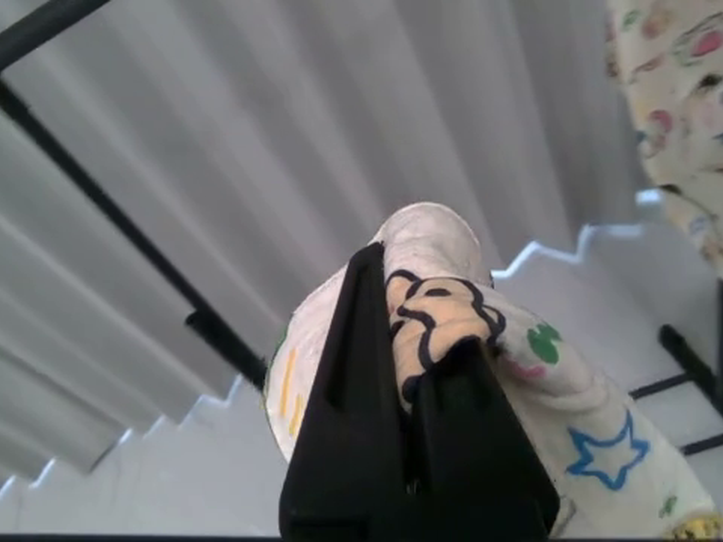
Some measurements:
Could you tell me how far apart the point at 350,107 and the point at 270,288 really are?
It's about 0.56 m.

Compared with the point at 213,273, is the point at 350,107 farther from the camera? True or false?
false

Find which of the point at 298,130 and the point at 270,288 lies farther from the camera.
The farther one is the point at 270,288.

Work out how far the point at 190,250 is from the camera's viewpoint.
About 1.29 m.

Say how far the point at 190,250 is from the point at 213,273.
About 0.09 m.

If I'm looking through this camera, how far away is the point at 606,172?
1.29 m, roughly.

